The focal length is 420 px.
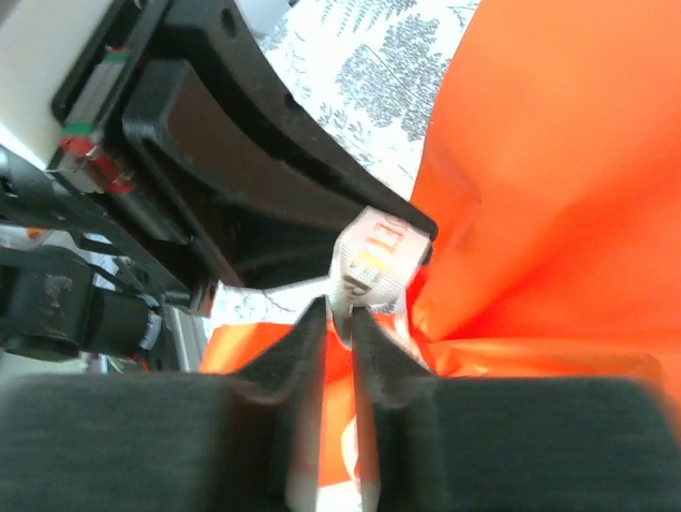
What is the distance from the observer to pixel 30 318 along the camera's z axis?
0.324 metres

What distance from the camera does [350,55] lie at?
410mm

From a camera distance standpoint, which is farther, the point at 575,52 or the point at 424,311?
the point at 424,311

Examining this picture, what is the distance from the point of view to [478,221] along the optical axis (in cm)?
20.1

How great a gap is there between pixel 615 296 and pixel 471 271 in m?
0.067

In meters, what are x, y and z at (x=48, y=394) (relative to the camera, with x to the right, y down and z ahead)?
(-0.023, 0.011, 0.034)

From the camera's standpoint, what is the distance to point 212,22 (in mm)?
111

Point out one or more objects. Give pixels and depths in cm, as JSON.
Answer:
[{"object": "paper", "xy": [382, 254], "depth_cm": 13.9}]

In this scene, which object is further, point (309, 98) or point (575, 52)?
point (309, 98)

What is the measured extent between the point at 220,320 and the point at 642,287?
32.5 cm

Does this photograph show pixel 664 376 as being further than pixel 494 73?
No

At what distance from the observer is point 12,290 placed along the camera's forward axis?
32.0 centimetres

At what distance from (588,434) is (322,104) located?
1.349 feet

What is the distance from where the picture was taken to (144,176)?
111 millimetres

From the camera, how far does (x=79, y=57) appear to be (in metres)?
0.103

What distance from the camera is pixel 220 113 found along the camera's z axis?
0.114 metres

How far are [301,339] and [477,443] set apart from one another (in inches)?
2.80

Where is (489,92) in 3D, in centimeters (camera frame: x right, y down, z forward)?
(6.8, -7.5, 19.2)
